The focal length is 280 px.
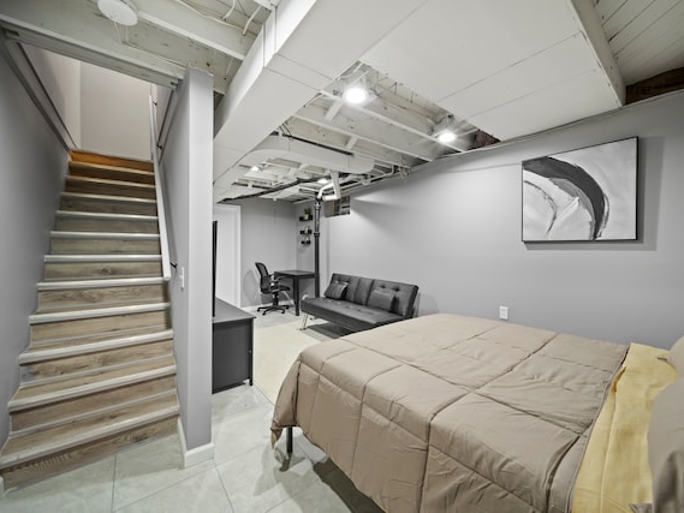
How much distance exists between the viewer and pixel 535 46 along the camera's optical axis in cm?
156

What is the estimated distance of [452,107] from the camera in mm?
2194

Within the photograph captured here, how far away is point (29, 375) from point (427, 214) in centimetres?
393

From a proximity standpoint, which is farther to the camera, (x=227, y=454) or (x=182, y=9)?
(x=227, y=454)

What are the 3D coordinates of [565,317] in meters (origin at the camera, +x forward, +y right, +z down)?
(2.55, 2.11, 0.58)

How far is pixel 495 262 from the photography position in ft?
9.98

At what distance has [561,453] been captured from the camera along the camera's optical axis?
839mm

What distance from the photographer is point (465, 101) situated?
2115 millimetres

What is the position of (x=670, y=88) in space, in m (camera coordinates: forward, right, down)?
(1.98, 2.43, -1.24)

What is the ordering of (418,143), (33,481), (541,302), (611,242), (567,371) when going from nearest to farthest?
(567,371) → (33,481) → (611,242) → (541,302) → (418,143)

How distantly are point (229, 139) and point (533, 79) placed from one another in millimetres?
2378

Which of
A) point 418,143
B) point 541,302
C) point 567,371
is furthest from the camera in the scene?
point 418,143

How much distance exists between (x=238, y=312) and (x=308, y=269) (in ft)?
11.5

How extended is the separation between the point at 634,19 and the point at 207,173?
265cm

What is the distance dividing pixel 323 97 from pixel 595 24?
183 cm

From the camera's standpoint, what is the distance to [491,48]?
1.60 meters

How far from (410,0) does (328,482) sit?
93.5 inches

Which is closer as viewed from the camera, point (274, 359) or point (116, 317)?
point (116, 317)

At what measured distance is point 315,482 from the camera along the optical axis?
1609mm

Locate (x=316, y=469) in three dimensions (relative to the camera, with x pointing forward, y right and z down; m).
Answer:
(1.71, -0.15, 1.29)

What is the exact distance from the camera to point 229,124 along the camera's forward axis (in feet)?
7.16

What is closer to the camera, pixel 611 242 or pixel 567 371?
pixel 567 371

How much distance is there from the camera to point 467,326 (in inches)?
86.0
